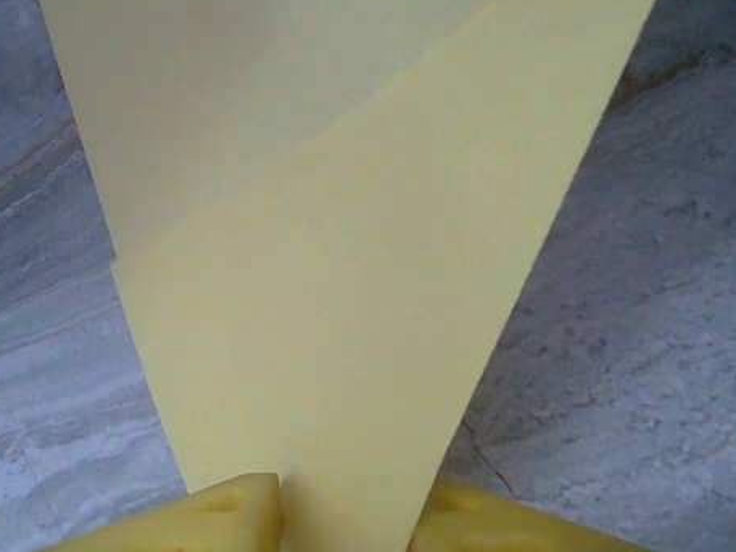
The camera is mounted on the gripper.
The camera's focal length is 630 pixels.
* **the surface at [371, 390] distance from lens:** 8.9 cm
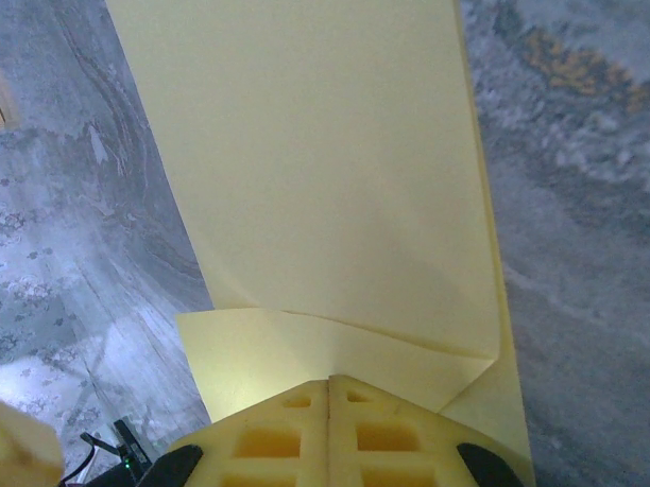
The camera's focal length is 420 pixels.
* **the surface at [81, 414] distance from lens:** 69.7 cm
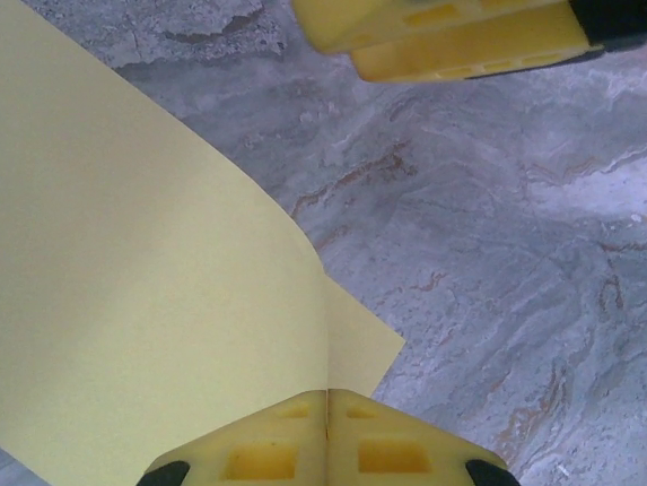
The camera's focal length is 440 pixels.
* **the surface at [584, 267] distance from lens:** 19.4 cm
